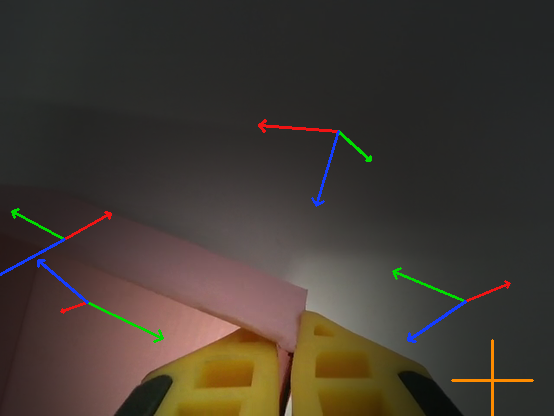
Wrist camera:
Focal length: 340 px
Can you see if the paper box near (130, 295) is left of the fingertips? yep
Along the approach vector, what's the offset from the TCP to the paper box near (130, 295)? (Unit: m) 0.031
